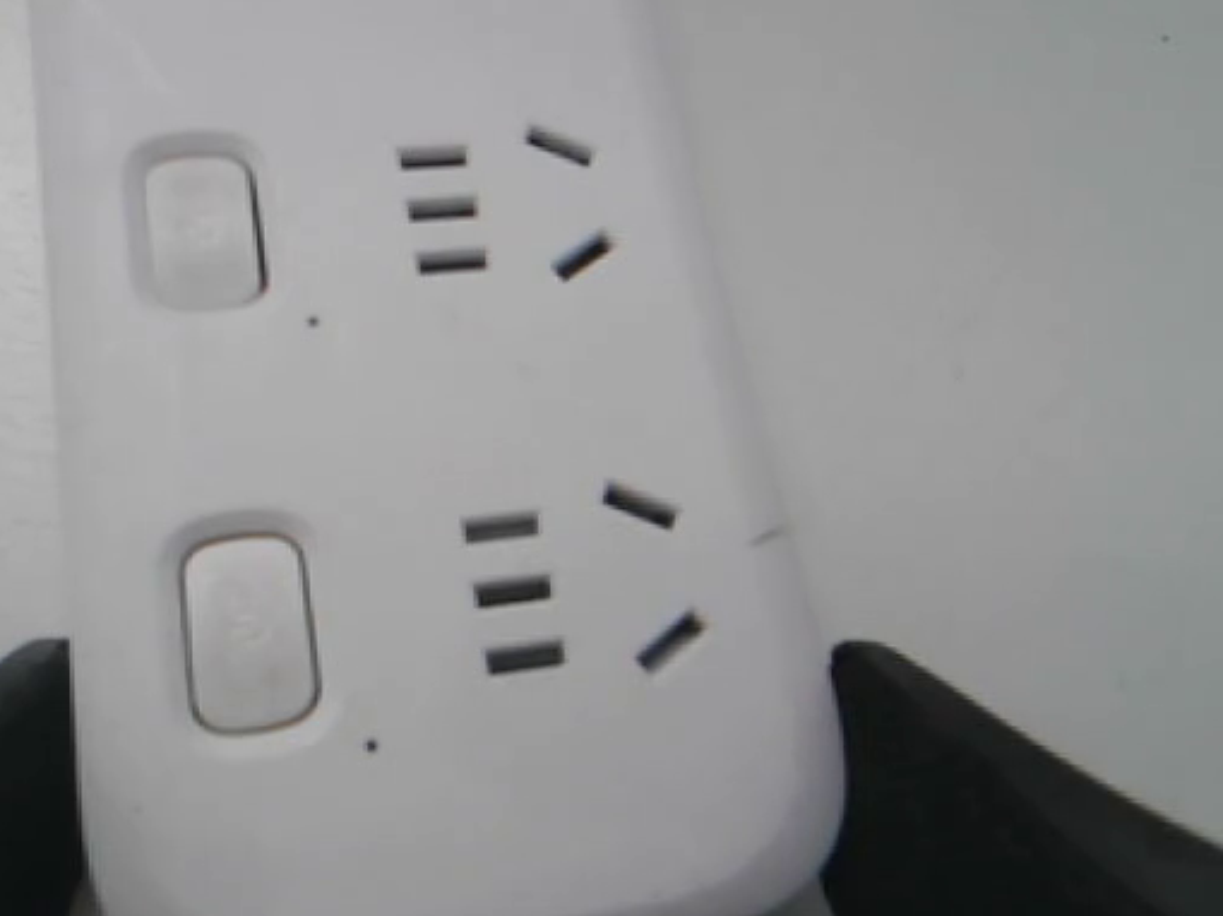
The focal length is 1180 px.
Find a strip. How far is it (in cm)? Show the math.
Pixel: (433, 419)
Opposite edges: (62, 481), (755, 438)
Size in pixels = √((755 − 62)² + (481 − 438)²) = 694 px
Actual size ≈ 6.2 cm
Depth = focal length × actual size / size in pixels = 1180 × 6.2 / 694 = 10.5 cm
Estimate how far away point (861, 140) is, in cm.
16.7
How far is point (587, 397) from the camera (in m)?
0.11
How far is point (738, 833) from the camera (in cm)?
9.8
